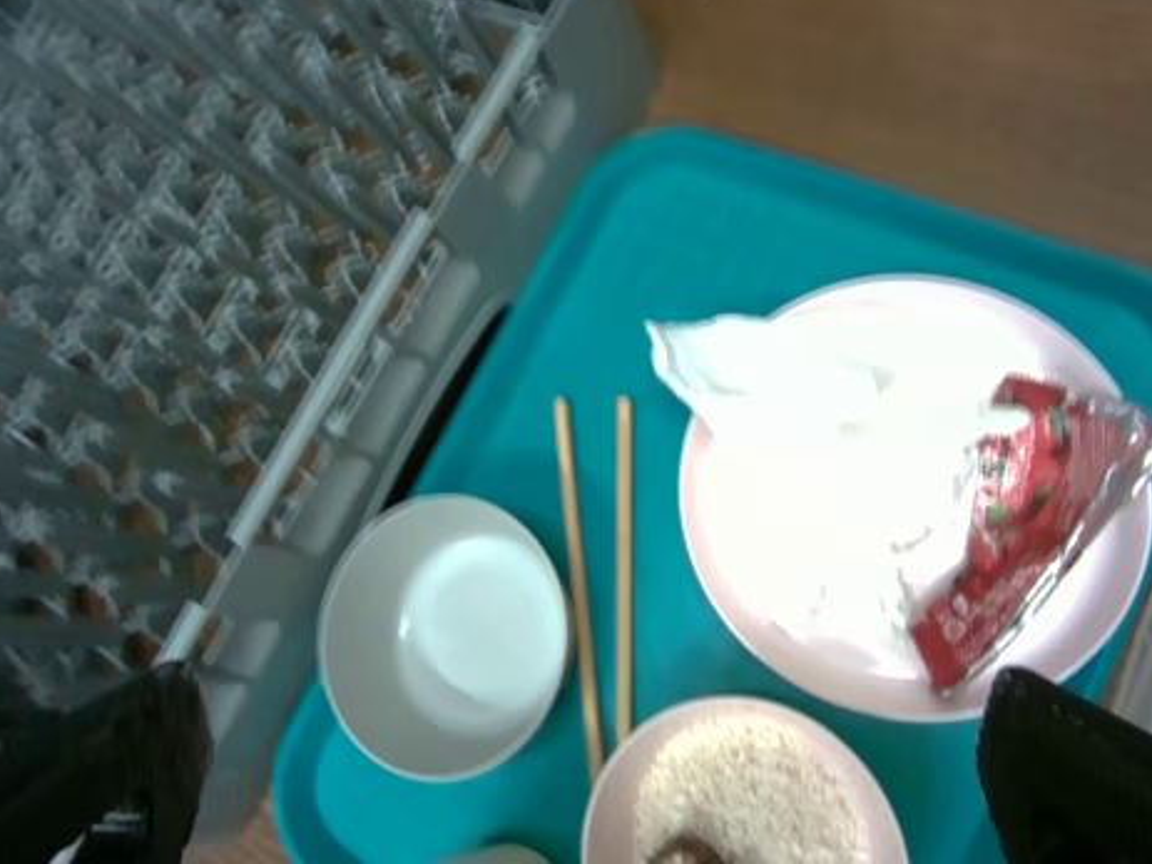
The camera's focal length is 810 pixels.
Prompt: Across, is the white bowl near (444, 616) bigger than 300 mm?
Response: no

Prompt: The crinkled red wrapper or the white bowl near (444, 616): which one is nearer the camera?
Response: the crinkled red wrapper

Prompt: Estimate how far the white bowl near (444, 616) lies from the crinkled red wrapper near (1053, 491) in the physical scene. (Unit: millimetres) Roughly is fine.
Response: 276 mm

